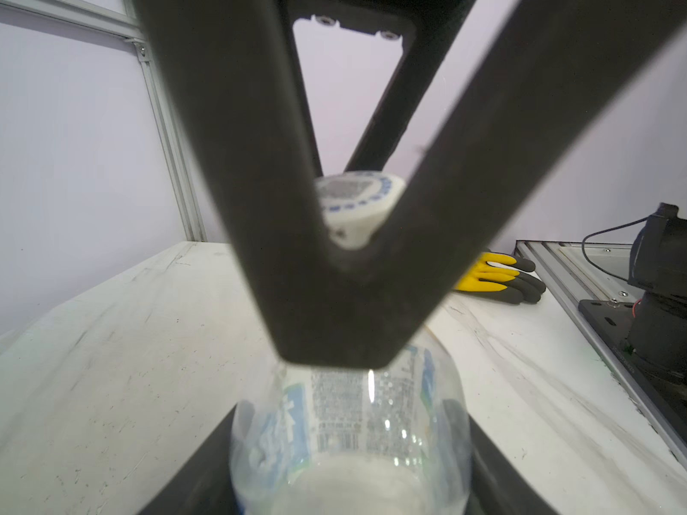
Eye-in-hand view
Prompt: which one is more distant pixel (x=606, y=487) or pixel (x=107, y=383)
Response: pixel (x=107, y=383)

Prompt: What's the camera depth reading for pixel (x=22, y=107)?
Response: 41.3 cm

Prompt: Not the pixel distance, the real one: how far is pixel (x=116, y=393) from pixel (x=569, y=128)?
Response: 38.2 cm

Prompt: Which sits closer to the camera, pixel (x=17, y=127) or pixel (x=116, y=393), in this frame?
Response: pixel (x=116, y=393)

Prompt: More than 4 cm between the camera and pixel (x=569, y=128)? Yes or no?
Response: no

